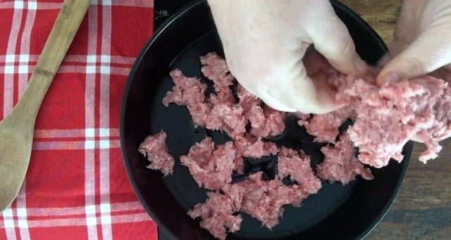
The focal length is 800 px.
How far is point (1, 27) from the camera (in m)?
0.780
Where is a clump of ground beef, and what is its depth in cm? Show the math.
Location: (342, 162)
Opposite edges: (321, 150), (373, 177)
Apparent size = √((373 - 321)² + (177 - 150)²) = 59 px
Real size ≈ 5.7 cm
Distance = focal length · real size / apparent size = 800 · 5.7 / 59 = 77.3 cm
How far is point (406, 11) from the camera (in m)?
0.658
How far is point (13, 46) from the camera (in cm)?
77.9
